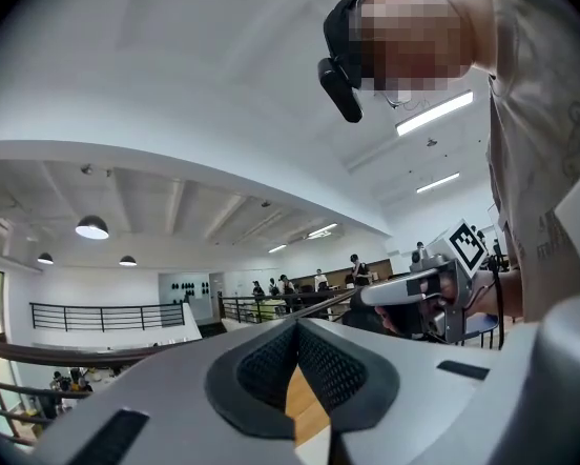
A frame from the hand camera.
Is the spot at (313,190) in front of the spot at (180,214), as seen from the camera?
Yes
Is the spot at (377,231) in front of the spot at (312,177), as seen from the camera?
No
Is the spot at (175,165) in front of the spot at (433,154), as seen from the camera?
Yes
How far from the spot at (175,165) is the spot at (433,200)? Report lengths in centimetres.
Straight line: 575 cm.
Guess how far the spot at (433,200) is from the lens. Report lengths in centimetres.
That's 369 cm.
